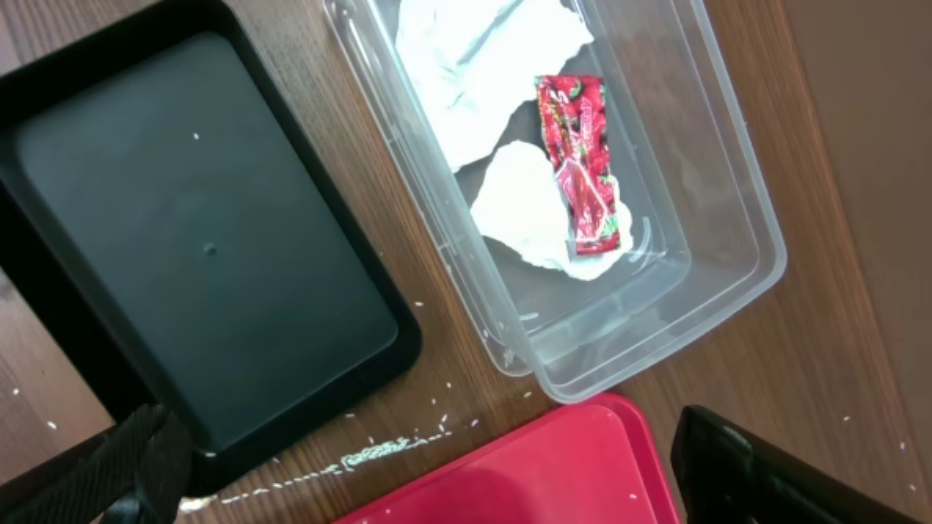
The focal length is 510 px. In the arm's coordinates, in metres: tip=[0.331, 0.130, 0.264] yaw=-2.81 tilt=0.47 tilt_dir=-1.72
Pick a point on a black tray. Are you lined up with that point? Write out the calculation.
Black tray: at (124, 165)
Going straight down, the gripper lands at: (340, 282)
Gap right in the picture: about -0.139 m
Gap up in the picture: about 0.079 m
Picture right, in the arm's axes = (cos(yaw), sin(yaw)) = (cos(-2.81), sin(-2.81)) = (-0.946, -0.326)
Picture up, in the arm's axes = (-sin(yaw), cos(yaw)) = (0.326, -0.946)
Move = gap right * picture right + gap up * picture up = -0.139 * (-0.946, -0.326) + 0.079 * (0.326, -0.946) = (0.157, -0.029) m
New position = tip + move = (0.331, 0.130) + (0.157, -0.029) = (0.488, 0.101) m
Distance to move = sqrt(0.157^2 + (-0.029)^2) = 0.160 m
Lined up (within 0.02 m)? 0.160 >= 0.02, so no
